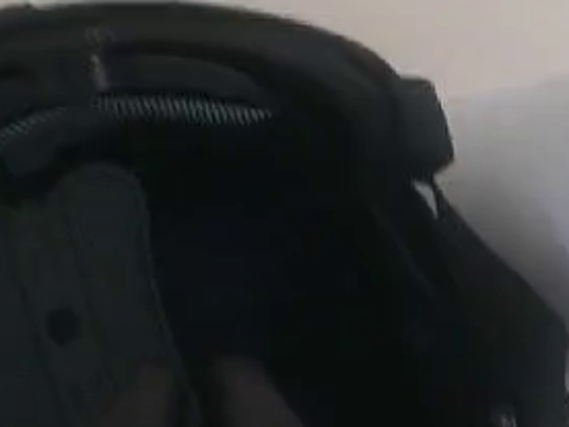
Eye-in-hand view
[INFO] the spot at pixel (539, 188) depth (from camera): 0.48 m
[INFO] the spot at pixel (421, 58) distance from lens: 0.49 m
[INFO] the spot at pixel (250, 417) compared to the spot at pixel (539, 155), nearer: the spot at pixel (250, 417)
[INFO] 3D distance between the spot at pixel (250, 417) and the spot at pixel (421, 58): 0.41 m
